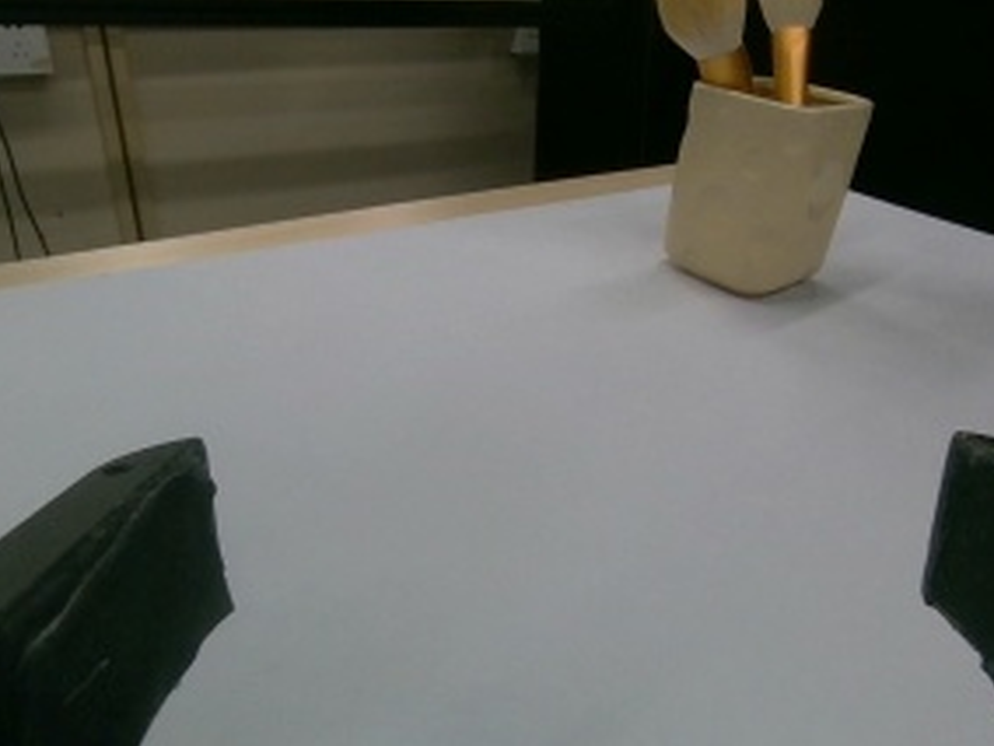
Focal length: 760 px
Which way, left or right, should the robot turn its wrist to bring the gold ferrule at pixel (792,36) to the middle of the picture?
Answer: right
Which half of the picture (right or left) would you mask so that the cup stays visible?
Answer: left
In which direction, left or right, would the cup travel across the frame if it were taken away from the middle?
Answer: right
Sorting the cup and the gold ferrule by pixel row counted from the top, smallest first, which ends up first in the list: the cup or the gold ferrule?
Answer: the gold ferrule
